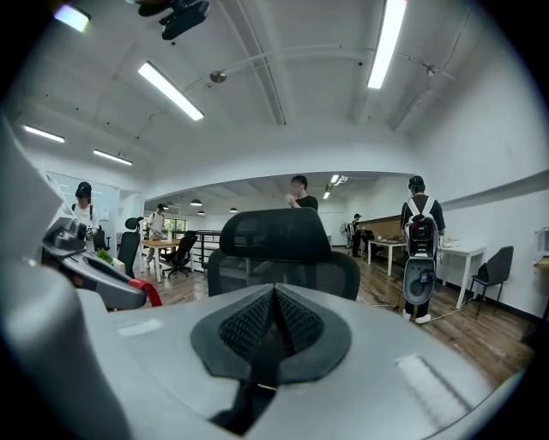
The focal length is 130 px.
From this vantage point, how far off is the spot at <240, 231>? 420 millimeters
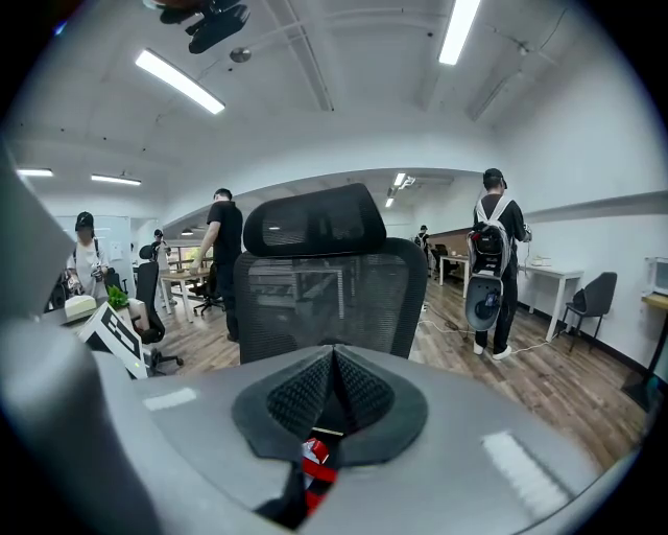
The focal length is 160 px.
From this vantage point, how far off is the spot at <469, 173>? 1875 millimeters
